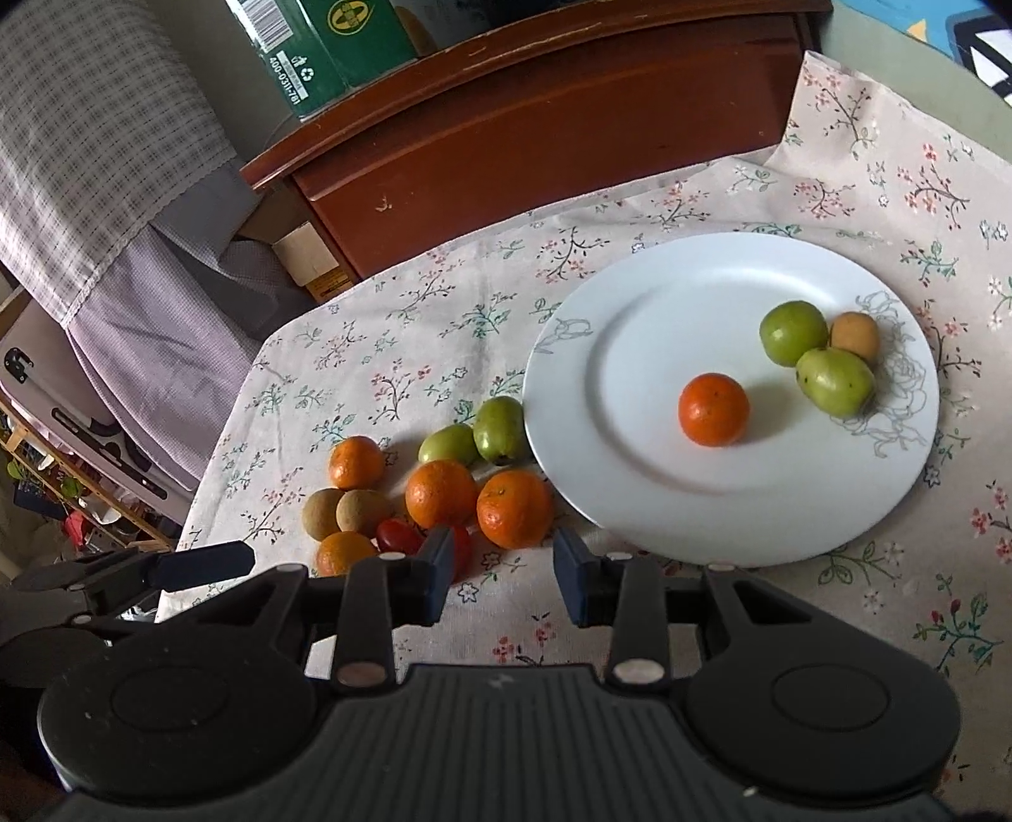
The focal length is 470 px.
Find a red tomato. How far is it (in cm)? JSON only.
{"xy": [465, 552], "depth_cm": 19.8}
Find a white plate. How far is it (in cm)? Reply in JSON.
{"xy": [676, 312], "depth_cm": 23.9}
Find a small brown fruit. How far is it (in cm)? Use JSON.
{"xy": [360, 509], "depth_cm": 22.1}
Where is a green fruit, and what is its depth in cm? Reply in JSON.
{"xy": [792, 329], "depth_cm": 17.2}
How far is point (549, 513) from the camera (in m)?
0.188
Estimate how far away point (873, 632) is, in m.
0.111
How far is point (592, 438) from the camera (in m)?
0.205
